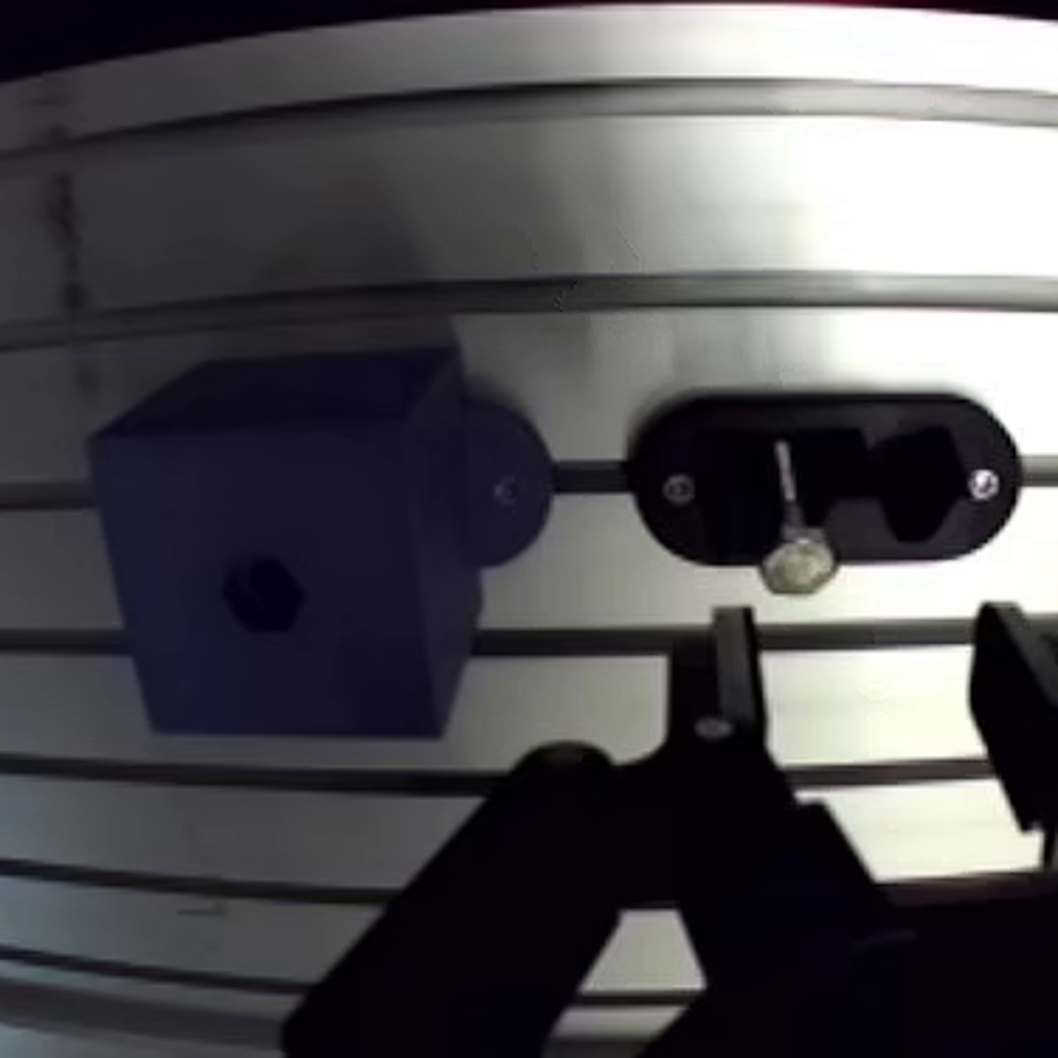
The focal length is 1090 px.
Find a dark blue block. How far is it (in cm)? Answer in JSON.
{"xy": [279, 550], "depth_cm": 21.9}
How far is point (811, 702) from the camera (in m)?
0.318
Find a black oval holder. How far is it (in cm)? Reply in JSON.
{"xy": [899, 479], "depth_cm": 25.6}
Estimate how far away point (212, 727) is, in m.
0.236
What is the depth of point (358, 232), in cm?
26.1
